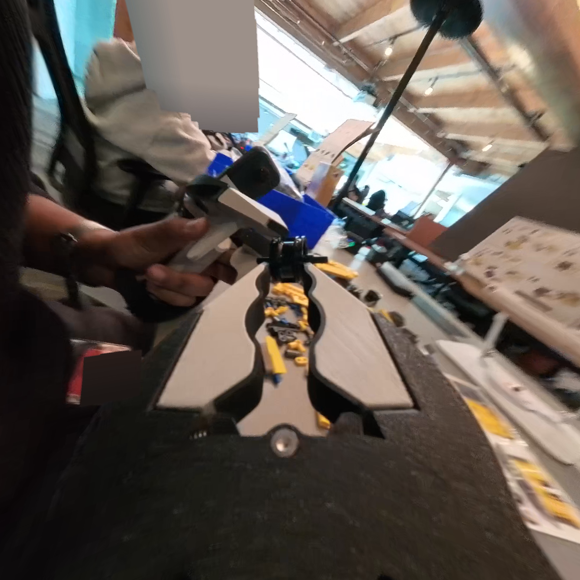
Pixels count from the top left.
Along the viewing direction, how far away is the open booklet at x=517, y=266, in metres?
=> 0.399 metres.
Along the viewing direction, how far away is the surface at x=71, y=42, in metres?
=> 3.688 metres.
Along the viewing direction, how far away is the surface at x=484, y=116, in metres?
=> 4.785 metres.
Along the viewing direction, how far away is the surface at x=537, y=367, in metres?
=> 3.037 metres.
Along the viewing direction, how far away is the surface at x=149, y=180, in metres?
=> 0.904 metres.
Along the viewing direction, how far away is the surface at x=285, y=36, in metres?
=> 4.850 metres.
